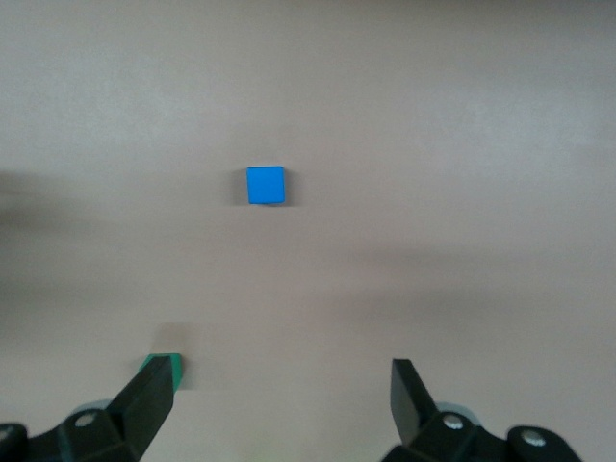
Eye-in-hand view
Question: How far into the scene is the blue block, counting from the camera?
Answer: Maybe 20.2 in.

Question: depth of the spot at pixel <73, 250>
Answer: I'd estimate 22.0 in.

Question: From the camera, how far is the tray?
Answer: I'd need a view that shows the tray, and this one doesn't.

